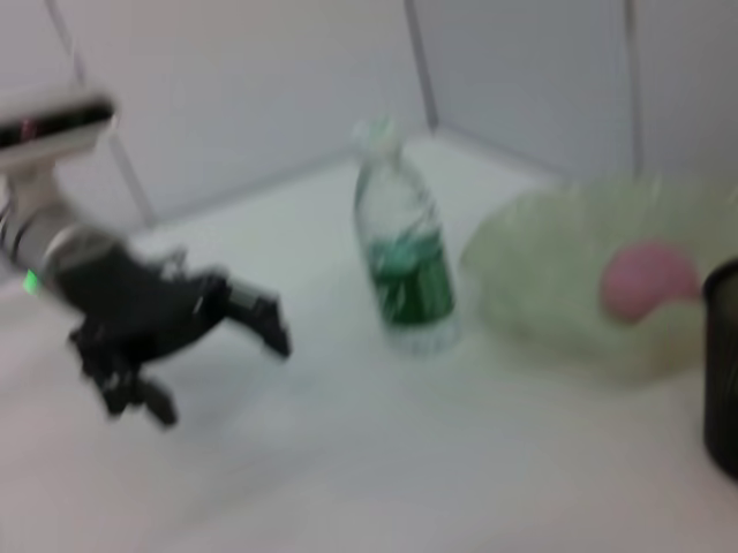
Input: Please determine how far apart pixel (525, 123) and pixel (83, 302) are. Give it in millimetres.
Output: 512
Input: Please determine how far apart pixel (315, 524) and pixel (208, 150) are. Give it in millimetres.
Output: 584
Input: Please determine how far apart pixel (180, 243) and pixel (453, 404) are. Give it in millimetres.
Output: 466
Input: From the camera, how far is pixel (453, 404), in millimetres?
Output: 469
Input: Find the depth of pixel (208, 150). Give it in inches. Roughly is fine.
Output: 34
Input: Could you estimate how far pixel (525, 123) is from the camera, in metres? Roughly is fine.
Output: 0.76
